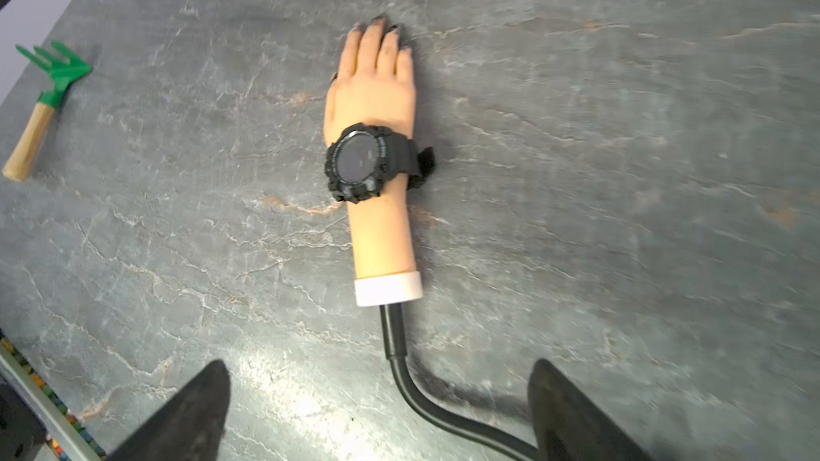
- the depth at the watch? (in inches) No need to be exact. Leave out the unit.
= 9
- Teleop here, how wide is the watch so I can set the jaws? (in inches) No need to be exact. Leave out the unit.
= 3
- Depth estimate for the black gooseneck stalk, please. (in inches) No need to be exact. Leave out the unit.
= 9
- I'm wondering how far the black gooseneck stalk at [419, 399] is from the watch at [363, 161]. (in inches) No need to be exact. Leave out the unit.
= 6
